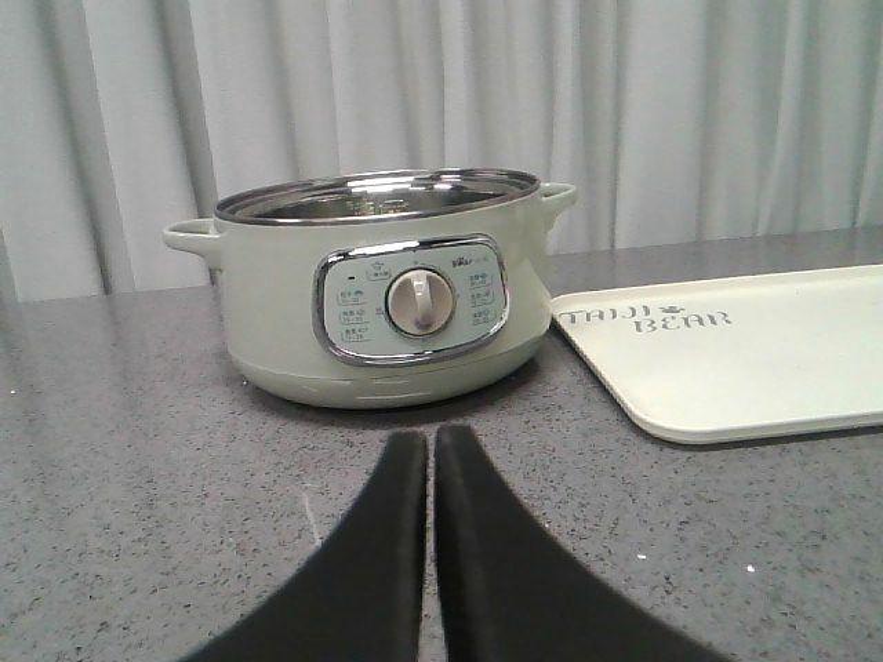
The horizontal offset in the image from the tool tip to the tray at column 747, row 357 is 23 cm to the right.
The approach-axis offset between the TCP and the tray at column 747, row 357 is 33 cm.
